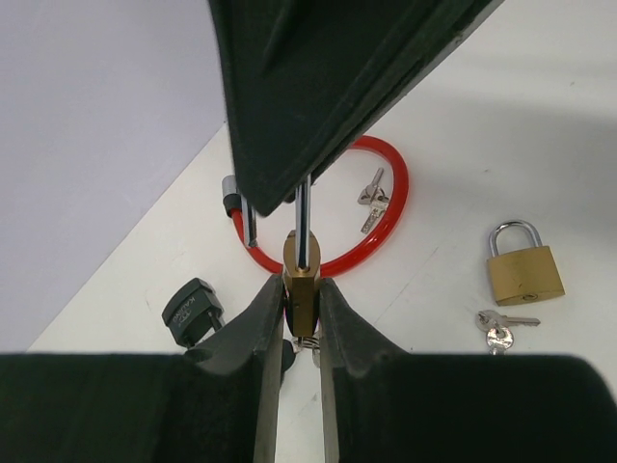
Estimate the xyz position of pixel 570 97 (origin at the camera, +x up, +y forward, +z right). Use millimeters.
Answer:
(106, 282, 198)

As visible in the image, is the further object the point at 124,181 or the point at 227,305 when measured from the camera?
the point at 124,181

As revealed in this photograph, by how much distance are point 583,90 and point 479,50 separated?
11.9cm

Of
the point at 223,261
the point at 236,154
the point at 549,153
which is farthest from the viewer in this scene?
the point at 223,261

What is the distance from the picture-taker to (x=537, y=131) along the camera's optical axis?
28.3cm

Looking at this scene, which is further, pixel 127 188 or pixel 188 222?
pixel 127 188

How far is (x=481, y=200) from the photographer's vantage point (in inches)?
11.03

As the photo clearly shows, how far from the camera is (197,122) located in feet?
1.953

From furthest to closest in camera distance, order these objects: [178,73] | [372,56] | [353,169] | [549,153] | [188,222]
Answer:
[178,73], [188,222], [353,169], [549,153], [372,56]

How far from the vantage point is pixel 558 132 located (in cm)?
27.3

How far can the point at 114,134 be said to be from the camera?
53.9 cm

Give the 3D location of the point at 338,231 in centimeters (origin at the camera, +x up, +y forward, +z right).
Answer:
(0.5, 34.8, 2.6)

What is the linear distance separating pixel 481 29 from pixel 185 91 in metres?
0.411

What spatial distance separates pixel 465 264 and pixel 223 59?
0.226 meters

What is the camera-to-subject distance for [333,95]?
0.079 metres

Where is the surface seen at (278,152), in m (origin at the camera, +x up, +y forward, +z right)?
(0.021, 0.092, -0.008)

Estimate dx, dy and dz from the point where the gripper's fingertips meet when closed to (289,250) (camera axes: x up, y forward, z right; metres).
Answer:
(0.014, -0.020, -0.003)

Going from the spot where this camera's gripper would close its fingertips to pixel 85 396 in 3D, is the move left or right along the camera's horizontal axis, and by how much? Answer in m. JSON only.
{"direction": "left", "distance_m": 0.016}

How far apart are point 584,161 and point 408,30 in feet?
0.840

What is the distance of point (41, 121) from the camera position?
1.598ft

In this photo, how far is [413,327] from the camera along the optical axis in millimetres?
260

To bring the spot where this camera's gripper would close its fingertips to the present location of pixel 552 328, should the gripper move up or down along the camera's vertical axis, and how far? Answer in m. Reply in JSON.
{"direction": "down", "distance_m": 0.034}

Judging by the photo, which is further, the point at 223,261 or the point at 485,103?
the point at 223,261

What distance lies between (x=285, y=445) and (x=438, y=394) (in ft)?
0.895

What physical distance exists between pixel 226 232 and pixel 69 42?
0.316 metres

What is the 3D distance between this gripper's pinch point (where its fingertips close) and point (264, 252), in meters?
0.245

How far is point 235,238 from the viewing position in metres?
0.433
